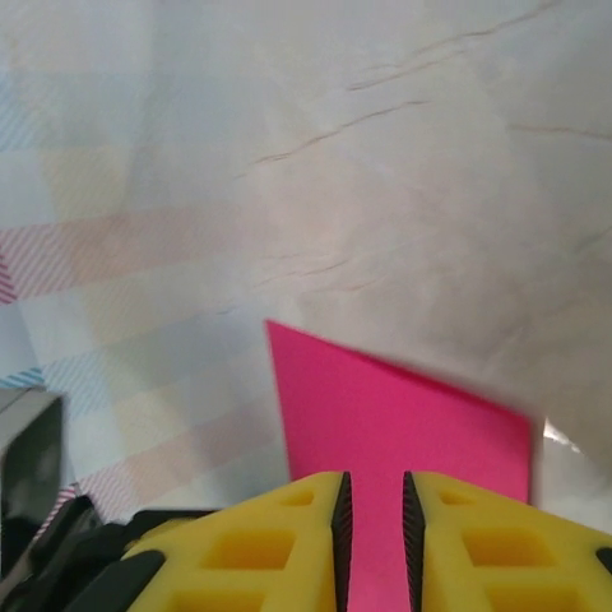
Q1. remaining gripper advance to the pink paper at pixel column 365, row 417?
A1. 41 millimetres.

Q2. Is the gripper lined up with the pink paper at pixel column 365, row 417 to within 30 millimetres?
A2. Yes.

